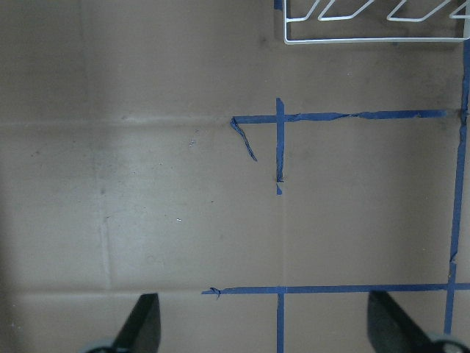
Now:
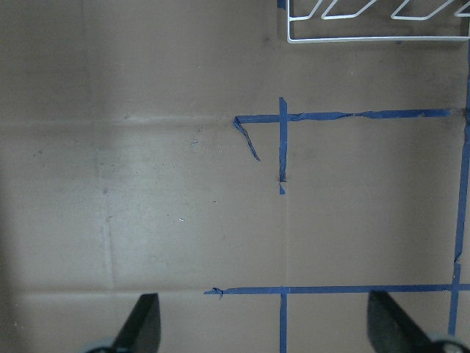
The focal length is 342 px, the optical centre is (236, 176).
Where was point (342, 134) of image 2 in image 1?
[339, 135]
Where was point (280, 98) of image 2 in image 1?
[277, 98]
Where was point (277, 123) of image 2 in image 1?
[275, 124]
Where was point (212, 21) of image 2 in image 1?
[210, 22]
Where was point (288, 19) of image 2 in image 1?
[285, 20]
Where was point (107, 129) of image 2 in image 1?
[105, 129]
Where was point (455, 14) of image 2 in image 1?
[450, 16]
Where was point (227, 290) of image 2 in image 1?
[224, 290]
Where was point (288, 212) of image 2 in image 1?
[285, 212]
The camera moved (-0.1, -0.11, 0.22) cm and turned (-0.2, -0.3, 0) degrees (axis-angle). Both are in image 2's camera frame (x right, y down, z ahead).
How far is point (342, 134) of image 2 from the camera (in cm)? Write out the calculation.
Same point in image 1: (339, 135)
Lens distortion: small
With the camera's turn undone = (339, 135) rotated by (0.2, 0.3, 0) degrees = (341, 134)
Parallax in x = 341 - 342 = -1 px, too small to triangulate
Estimated depth ≈ 45.0 cm
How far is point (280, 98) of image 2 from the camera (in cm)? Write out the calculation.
Same point in image 1: (277, 98)
Lens distortion: small
With the camera's turn undone = (277, 98) rotated by (0.2, 0.3, 0) degrees = (279, 97)
Parallax in x = 279 - 280 = -1 px, too small to triangulate
Estimated depth ≈ 44.4 cm
